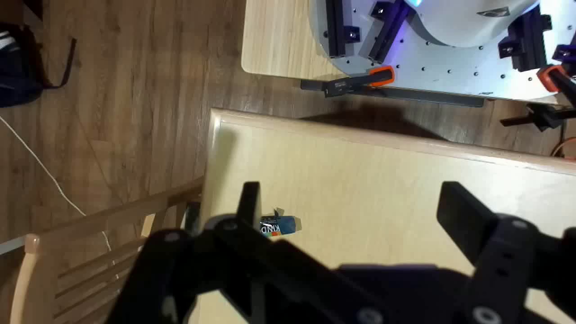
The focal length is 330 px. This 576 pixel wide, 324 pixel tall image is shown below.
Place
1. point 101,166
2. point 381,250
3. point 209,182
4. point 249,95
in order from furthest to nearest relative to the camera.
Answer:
point 101,166 → point 249,95 → point 209,182 → point 381,250

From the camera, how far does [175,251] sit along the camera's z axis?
0.100 m

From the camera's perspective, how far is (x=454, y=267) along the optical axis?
22.92 inches

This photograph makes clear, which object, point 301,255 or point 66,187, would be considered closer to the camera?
point 301,255

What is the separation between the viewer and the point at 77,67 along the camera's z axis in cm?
164.2

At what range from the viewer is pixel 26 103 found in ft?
5.588

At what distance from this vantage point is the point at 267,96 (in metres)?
1.500

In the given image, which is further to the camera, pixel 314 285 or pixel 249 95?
pixel 249 95

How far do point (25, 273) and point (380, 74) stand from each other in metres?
0.730

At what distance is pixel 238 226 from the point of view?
0.375 feet

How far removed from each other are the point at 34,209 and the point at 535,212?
217.0 cm

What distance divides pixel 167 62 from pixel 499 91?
1425mm

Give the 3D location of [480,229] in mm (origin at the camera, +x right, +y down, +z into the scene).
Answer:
(74, 26, 128)

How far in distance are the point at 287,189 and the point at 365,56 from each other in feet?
0.886

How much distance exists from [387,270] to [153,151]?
168.9 centimetres

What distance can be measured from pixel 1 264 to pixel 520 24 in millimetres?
2415

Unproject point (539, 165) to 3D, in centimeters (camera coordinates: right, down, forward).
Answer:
(41.1, 0.5, 54.4)

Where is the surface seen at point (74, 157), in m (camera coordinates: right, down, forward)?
(-1.113, -0.028, 1.705)

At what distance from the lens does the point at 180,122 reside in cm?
158.8

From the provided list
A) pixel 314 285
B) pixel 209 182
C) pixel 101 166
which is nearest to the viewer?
pixel 314 285

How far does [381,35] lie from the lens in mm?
527

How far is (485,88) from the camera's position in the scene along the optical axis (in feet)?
1.766
